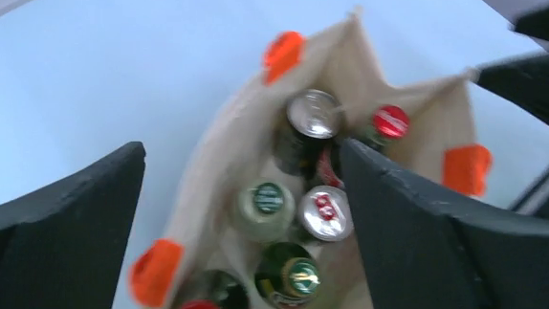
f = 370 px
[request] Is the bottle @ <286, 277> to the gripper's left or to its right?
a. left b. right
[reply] b.
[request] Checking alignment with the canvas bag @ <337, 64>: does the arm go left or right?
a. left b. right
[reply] b.
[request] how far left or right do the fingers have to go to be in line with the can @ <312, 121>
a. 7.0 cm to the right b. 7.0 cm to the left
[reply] a.
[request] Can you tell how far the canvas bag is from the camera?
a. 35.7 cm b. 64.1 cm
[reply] a.
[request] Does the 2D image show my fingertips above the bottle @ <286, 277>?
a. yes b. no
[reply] a.
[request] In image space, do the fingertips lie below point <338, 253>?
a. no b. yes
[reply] a.
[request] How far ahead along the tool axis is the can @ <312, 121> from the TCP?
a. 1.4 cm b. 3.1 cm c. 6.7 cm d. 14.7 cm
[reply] d.
